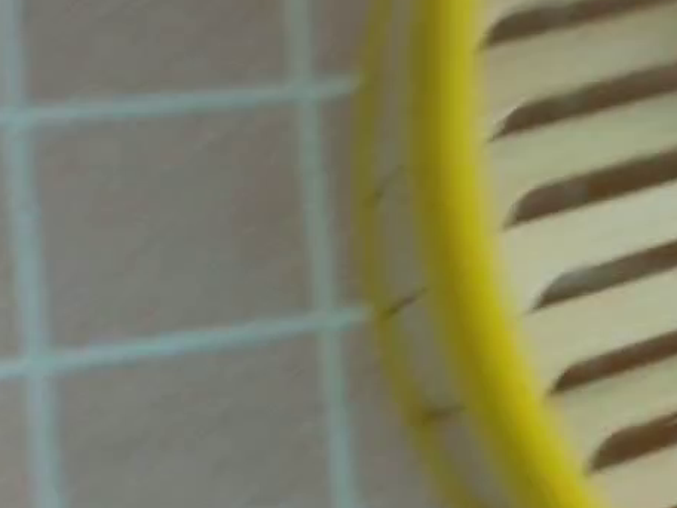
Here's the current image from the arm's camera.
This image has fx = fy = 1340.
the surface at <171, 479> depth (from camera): 24 cm.
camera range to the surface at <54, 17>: 25 cm.
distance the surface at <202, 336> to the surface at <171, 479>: 3 cm.
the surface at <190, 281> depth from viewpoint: 25 cm.
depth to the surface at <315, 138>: 26 cm.
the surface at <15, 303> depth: 24 cm.
